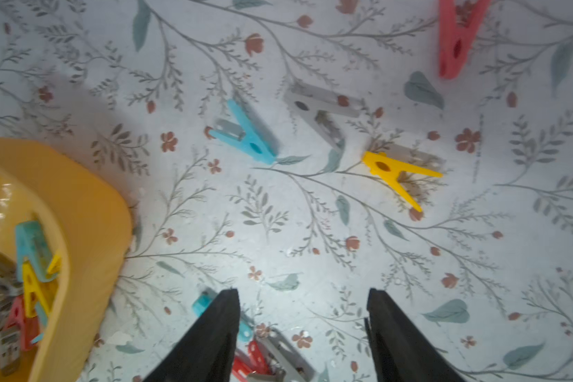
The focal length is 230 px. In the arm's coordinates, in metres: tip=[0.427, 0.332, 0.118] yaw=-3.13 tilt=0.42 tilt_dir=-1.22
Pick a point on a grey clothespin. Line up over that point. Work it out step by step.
Grey clothespin: at (313, 109)
Going straight down, the gripper lands at: (320, 230)
Offset right in the image ≈ -0.006 m
Offset up in the image ≈ 0.088 m
Image right, in the arm's axes = (cos(yaw), sin(yaw)) = (cos(-3.13), sin(-3.13)) = (-1.000, -0.012)
Image up, in the arm's axes = (-sin(yaw), cos(yaw)) = (0.012, -1.000)
Move = offset right × image right + offset up × image up = -0.006 × (-1.000, -0.012) + 0.088 × (0.012, -1.000) = (0.007, -0.088) m
Target = tip + move = (0.427, 0.332) + (0.007, -0.088) = (0.434, 0.244) m
Length of the move = √(0.007² + (-0.088)²) = 0.088 m
Already lined up (within 0.02 m)? 0.088 ≥ 0.02, so no
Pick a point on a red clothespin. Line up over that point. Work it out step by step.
Red clothespin: at (456, 36)
Going straight down, the gripper lands at: (320, 230)
Offset right in the image ≈ 0.087 m
Offset up in the image ≈ 0.129 m
Image right, in the arm's axes = (cos(yaw), sin(yaw)) = (cos(-3.13), sin(-3.13)) = (-1.000, -0.012)
Image up, in the arm's axes = (-sin(yaw), cos(yaw)) = (0.012, -1.000)
Move = offset right × image right + offset up × image up = 0.087 × (-1.000, -0.012) + 0.129 × (0.012, -1.000) = (-0.085, -0.130) m
Target = tip + move = (0.427, 0.332) + (-0.085, -0.130) = (0.342, 0.202) m
Length of the move = √((-0.085)² + (-0.130)²) = 0.155 m
Already lined up (within 0.02 m)? 0.155 ≥ 0.02, so no
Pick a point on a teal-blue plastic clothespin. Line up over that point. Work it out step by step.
Teal-blue plastic clothespin: at (32, 249)
Going straight down, the gripper lands at: (320, 230)
Offset right in the image ≈ -0.269 m
Offset up in the image ≈ -0.028 m
Image right, in the arm's axes = (cos(yaw), sin(yaw)) = (cos(-3.13), sin(-3.13)) = (-1.000, -0.012)
Image up, in the arm's axes = (-sin(yaw), cos(yaw)) = (0.012, -1.000)
Move = offset right × image right + offset up × image up = -0.269 × (-1.000, -0.012) + (-0.028) × (0.012, -1.000) = (0.269, 0.031) m
Target = tip + move = (0.427, 0.332) + (0.269, 0.031) = (0.696, 0.363) m
Length of the move = √(0.269² + 0.031²) = 0.271 m
Already lined up (within 0.02 m)? 0.271 ≥ 0.02, so no
